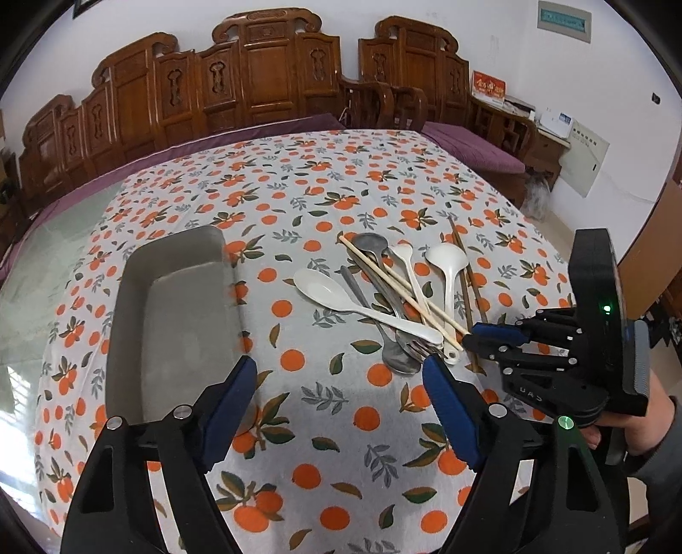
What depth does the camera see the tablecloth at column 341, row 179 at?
16.9 inches

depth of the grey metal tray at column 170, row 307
9.7 inches

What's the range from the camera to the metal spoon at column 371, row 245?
12.3 inches

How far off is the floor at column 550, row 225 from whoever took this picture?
52.4 inches

